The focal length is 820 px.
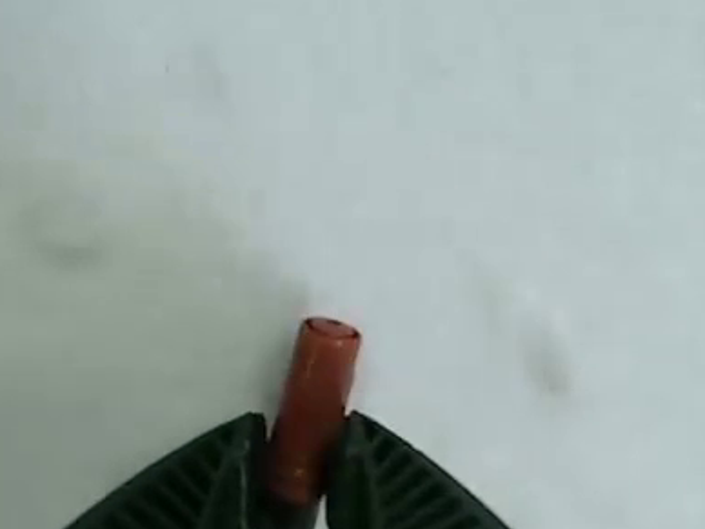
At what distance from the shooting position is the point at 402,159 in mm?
125

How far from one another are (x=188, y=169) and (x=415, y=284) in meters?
0.040

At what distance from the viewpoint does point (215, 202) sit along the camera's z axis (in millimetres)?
128

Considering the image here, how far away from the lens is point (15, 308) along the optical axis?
5.23 inches

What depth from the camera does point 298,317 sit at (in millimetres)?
133

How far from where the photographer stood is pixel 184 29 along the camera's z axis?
12.1cm

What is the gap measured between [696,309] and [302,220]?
6.3 cm

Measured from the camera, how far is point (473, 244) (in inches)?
5.06

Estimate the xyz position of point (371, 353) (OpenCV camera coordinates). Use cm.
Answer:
(0.3, 1.5, 13.4)

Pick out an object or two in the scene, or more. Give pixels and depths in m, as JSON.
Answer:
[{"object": "pen", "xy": [315, 379], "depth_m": 0.127}]

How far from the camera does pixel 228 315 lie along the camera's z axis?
13.3cm

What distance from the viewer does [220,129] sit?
0.125 meters

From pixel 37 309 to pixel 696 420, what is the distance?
11.0 centimetres

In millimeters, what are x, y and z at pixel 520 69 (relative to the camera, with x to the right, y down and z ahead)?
(24, -28, 121)

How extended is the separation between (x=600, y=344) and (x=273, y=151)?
0.198ft
